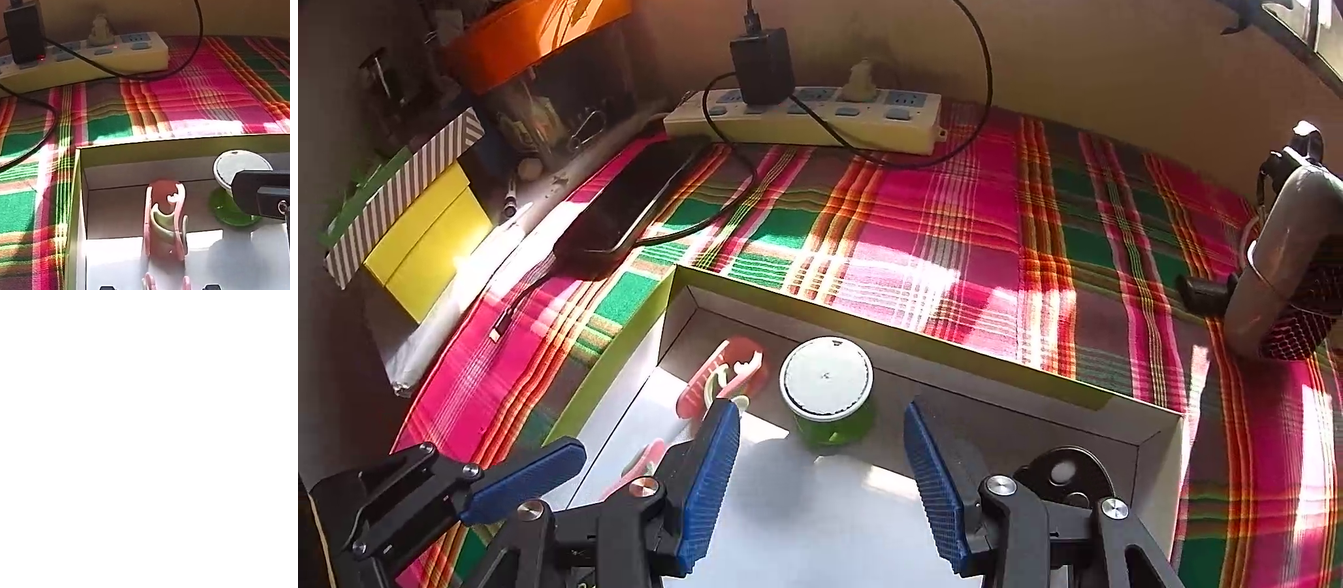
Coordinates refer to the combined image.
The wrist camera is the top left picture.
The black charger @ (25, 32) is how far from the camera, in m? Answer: 0.339m.
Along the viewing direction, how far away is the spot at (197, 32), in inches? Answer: 18.8in.
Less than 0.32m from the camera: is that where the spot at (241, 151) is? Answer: Yes.
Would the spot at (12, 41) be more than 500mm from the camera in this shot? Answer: No.
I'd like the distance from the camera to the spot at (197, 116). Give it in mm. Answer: 284mm.
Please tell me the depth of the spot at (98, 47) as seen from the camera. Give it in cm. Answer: 37.6cm.
